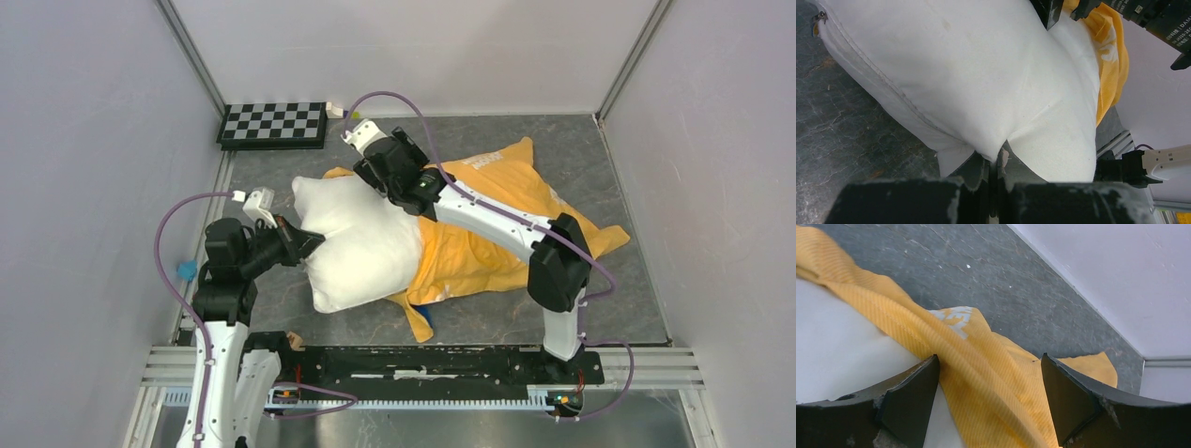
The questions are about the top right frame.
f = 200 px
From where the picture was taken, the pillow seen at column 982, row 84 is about 130 mm away.
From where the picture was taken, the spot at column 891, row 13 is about 125 mm away.
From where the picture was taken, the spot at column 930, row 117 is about 134 mm away.
